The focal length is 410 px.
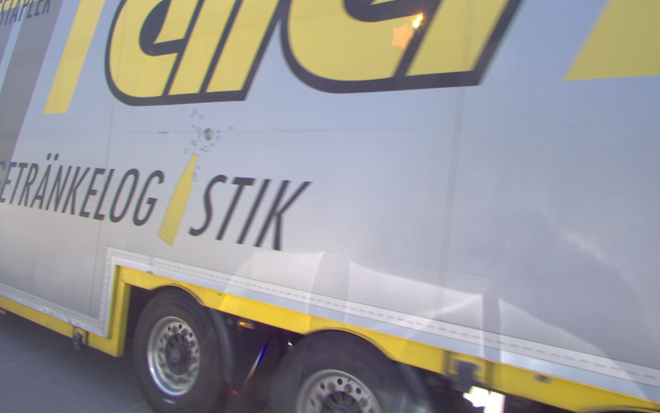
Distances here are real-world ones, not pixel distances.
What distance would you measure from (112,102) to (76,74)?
1.99ft

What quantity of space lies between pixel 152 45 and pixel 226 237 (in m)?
1.55

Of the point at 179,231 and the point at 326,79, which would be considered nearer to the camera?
the point at 326,79

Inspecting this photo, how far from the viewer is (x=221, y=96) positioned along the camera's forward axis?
2615 millimetres

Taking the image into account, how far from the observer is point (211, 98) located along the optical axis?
271cm

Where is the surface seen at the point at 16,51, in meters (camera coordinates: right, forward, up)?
(-3.12, 4.05, 1.47)

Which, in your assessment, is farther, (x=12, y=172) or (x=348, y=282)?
(x=12, y=172)

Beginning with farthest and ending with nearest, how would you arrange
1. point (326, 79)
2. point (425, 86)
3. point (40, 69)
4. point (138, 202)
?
point (40, 69), point (138, 202), point (326, 79), point (425, 86)

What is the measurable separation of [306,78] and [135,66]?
1.57 meters

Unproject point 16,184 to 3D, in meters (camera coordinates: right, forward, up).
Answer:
(-2.97, 3.82, 0.20)

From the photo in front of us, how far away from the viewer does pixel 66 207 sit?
3393 millimetres

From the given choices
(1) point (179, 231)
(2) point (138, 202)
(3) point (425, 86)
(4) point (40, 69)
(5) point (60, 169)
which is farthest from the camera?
(4) point (40, 69)

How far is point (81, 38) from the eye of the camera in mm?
3489

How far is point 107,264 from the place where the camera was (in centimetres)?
308

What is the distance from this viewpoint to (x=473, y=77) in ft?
6.37

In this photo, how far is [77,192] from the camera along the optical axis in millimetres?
3343

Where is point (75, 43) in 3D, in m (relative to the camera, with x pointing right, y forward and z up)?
(-2.20, 3.54, 1.35)

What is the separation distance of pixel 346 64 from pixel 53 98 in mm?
2884

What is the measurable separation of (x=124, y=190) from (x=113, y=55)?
3.42 ft

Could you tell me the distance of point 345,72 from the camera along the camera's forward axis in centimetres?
225

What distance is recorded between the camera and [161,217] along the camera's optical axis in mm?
2863

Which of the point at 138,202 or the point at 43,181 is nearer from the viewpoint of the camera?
the point at 138,202

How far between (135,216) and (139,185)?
0.75 ft
